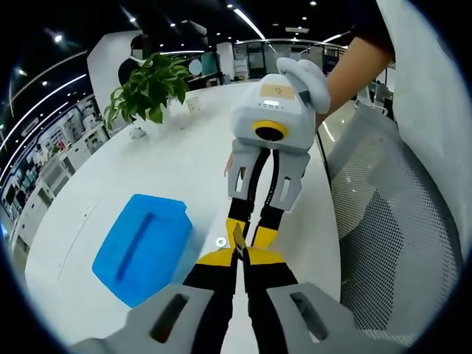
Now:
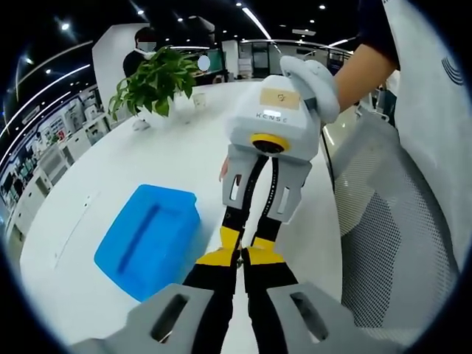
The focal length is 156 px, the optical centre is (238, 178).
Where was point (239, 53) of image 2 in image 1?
[234, 55]
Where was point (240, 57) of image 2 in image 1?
[235, 58]
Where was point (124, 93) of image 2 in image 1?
[118, 102]
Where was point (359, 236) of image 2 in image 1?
[359, 238]
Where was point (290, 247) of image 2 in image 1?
[285, 253]
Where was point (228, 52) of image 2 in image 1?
[223, 55]
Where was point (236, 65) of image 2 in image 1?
[232, 67]
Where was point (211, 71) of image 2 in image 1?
[205, 74]
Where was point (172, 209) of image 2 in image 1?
[166, 217]
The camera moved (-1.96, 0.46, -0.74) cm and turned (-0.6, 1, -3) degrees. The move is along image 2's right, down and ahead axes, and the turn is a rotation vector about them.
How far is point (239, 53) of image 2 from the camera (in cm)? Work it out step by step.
Same point in image 1: (234, 55)
Lens distortion: too large to triangulate
Depth ≈ 488.4 cm
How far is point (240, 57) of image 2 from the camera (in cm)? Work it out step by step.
Same point in image 1: (235, 58)
Lens distortion: too large to triangulate
Depth ≈ 499.2 cm
